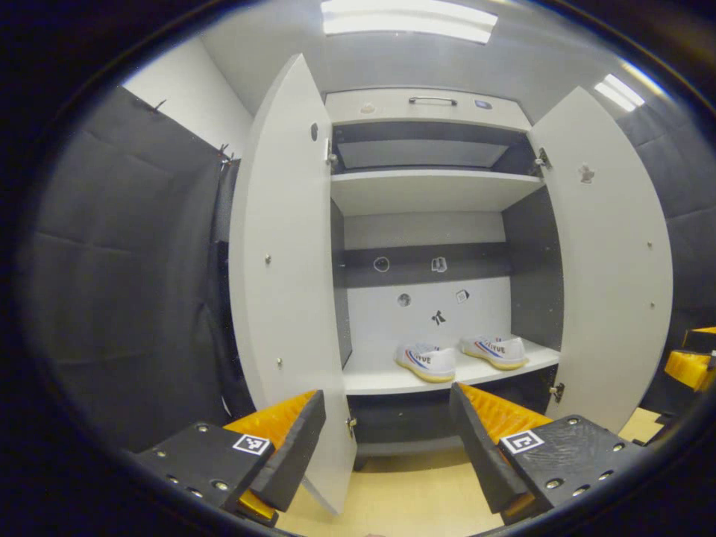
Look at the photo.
The spot at (210, 196) lies at a distance from the shoe cabinet seen at (424, 108) of about 1.117 metres.
Of the spot at (310, 167) and the shoe cabinet seen at (424, 108), the more distant from the viewpoint is the shoe cabinet seen at (424, 108).
Between the spot at (559, 370) and the spot at (357, 258), the one closer to the camera is the spot at (559, 370).
Relative to the camera, the spot at (565, 335) sits at a depth of 0.374 metres.
